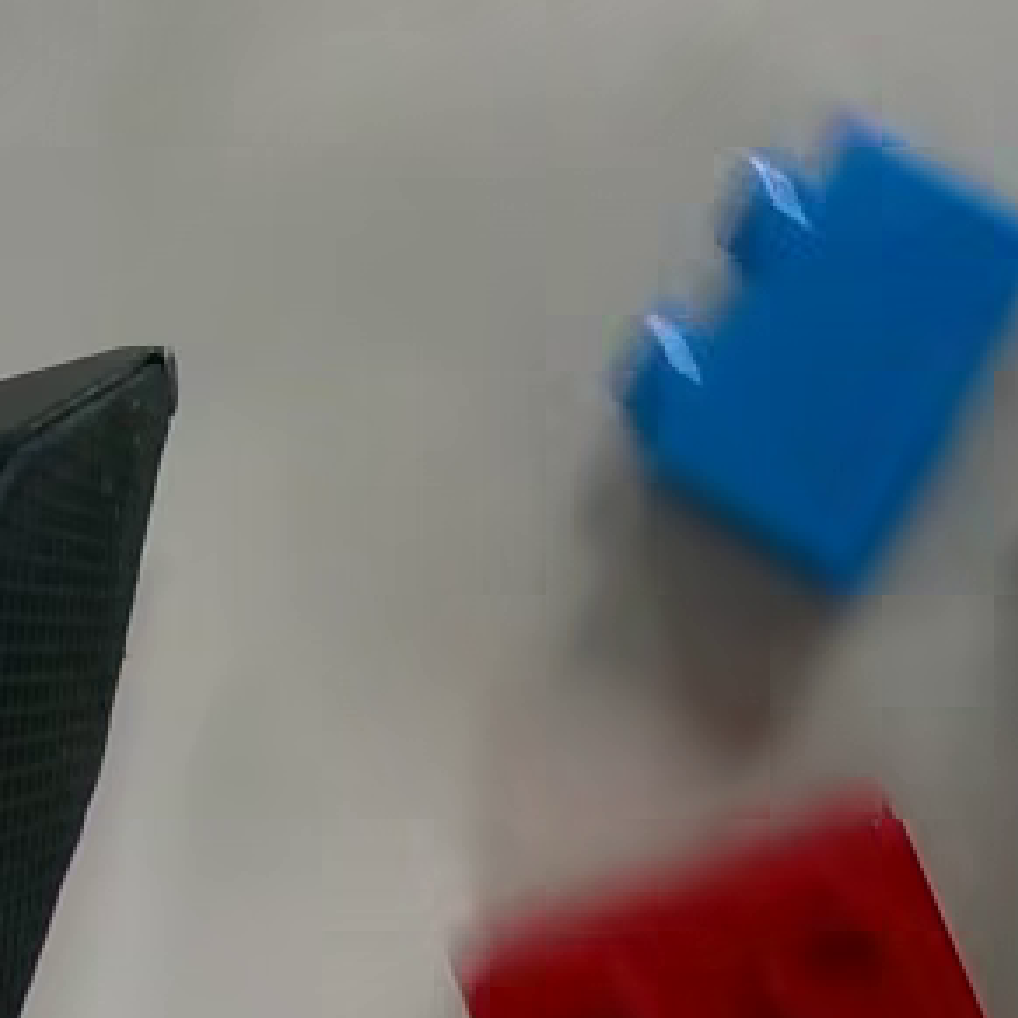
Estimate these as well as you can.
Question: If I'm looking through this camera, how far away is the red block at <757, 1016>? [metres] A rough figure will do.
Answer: 0.09 m

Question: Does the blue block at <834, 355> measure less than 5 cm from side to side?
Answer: yes

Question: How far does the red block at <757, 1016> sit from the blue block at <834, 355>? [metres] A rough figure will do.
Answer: 0.05 m

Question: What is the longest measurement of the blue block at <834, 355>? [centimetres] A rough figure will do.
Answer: 3 cm

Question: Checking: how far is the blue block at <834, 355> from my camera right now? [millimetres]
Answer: 109 mm

